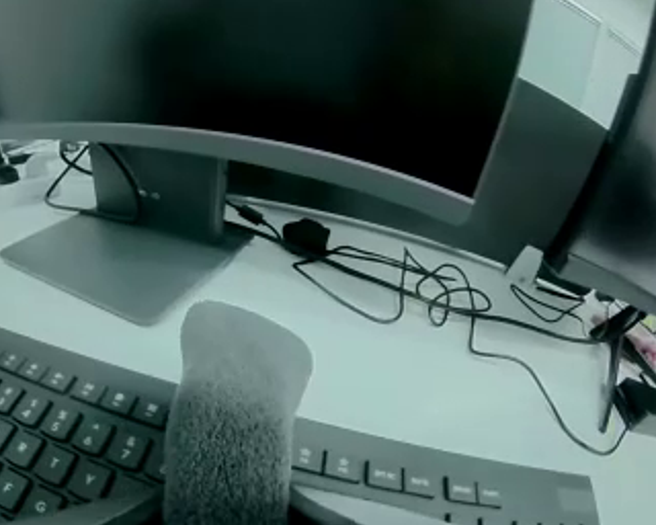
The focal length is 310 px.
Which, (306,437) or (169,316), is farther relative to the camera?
(169,316)

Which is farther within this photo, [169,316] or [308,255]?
[308,255]

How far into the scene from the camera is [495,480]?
138 millimetres

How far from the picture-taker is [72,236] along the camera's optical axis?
0.257m

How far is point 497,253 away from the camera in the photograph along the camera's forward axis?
490 millimetres

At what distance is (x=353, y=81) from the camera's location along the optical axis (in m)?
0.170

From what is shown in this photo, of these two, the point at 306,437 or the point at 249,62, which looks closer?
the point at 306,437

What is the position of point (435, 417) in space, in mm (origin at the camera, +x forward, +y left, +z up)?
(198, -78, -99)

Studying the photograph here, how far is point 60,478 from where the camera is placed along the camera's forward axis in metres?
0.073

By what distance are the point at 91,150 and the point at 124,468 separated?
1.094ft

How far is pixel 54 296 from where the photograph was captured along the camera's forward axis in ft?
0.609

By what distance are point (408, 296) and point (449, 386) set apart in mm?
117

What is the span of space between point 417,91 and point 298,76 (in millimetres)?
64

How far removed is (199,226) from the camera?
29.5 centimetres

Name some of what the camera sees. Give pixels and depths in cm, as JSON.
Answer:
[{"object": "grey fuzzy cloth", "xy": [230, 407], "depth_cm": 8.5}, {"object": "black curved keyboard", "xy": [1, 427], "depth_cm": 7.6}, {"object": "white table", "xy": [493, 396], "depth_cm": 23.5}]

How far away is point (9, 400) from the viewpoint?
0.286ft

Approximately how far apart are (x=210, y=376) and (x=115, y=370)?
78 mm

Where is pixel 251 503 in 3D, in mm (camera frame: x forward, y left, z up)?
(66, 17, -65)
